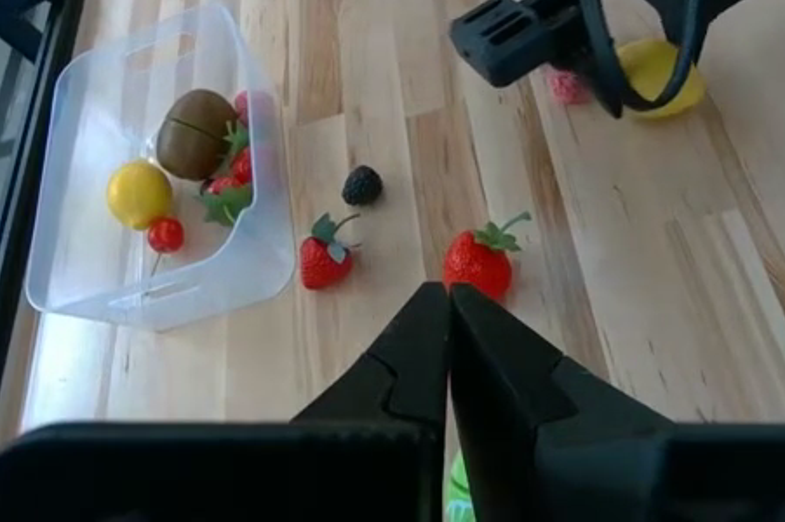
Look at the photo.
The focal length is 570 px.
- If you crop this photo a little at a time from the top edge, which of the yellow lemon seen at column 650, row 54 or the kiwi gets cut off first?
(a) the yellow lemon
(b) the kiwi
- (a)
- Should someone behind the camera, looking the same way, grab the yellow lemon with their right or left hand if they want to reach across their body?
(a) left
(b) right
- (a)
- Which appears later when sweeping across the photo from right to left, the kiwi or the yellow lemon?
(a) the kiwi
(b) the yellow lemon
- (a)
